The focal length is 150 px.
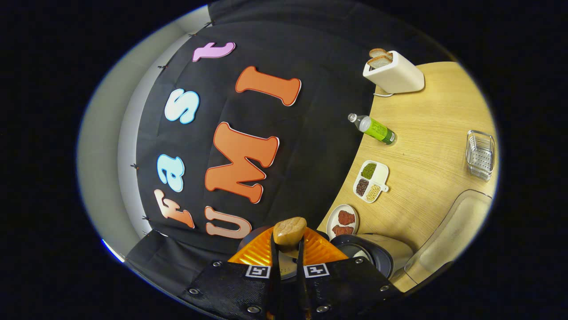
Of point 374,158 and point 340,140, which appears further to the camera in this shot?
point 340,140

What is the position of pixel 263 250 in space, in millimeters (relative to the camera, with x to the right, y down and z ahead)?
(-17, 77, 89)

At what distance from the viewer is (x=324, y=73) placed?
546 millimetres

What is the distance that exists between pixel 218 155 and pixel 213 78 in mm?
455

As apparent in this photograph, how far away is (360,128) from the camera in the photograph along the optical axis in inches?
15.98

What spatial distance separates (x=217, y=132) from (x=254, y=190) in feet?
1.225

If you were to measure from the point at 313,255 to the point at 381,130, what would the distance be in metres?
0.472

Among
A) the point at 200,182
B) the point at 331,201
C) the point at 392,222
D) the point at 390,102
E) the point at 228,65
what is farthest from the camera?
the point at 331,201

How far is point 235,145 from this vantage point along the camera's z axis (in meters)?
0.618

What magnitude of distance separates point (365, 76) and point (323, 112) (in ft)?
0.947

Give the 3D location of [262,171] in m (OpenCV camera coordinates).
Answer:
(-0.110, 0.043, 0.667)

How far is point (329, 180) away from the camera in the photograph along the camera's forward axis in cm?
71.3

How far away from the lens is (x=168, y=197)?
66.7cm

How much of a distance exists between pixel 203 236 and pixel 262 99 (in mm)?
1098

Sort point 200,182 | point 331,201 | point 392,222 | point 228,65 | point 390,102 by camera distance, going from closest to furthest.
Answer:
1. point 392,222
2. point 390,102
3. point 228,65
4. point 200,182
5. point 331,201

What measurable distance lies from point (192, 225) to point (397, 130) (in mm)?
1281

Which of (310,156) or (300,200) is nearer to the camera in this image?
(310,156)

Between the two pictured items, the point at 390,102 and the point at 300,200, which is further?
the point at 300,200

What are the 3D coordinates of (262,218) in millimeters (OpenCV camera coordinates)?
(-134, 361, 755)

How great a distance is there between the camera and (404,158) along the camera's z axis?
0.346 meters

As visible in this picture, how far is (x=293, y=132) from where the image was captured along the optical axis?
2.063 feet

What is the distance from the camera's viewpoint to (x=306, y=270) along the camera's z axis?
0.060 metres

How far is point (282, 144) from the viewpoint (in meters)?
0.640
